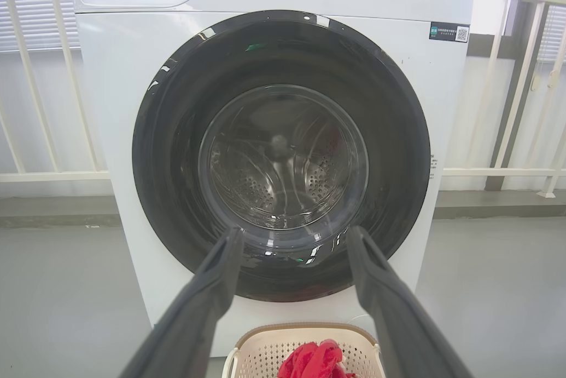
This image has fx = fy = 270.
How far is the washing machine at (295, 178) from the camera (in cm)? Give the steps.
Real size ~ 58.0 cm
Edges: (111, 178), (438, 178)
Apparent size = 438 - 111 = 327 px
Depth = focal length * real size / apparent size = 270 * 58.0 / 327 = 47.9 cm
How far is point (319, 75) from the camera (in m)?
0.394
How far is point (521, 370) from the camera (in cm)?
58.3
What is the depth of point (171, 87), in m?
0.375
